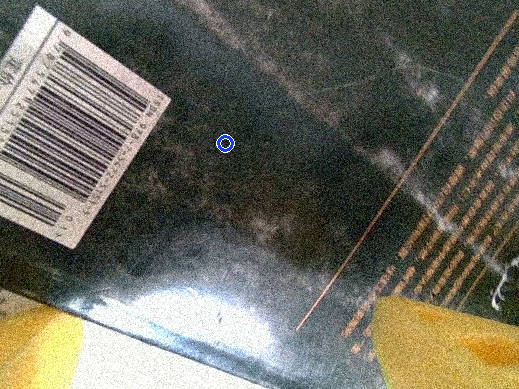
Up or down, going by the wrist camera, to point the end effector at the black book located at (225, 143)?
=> up
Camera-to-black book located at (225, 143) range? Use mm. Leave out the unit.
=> 82
